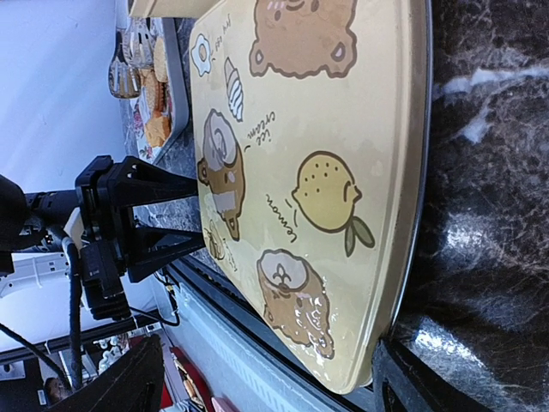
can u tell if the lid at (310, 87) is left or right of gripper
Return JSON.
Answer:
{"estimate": "right"}
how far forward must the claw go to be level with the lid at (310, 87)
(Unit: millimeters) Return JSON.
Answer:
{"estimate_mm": 46}
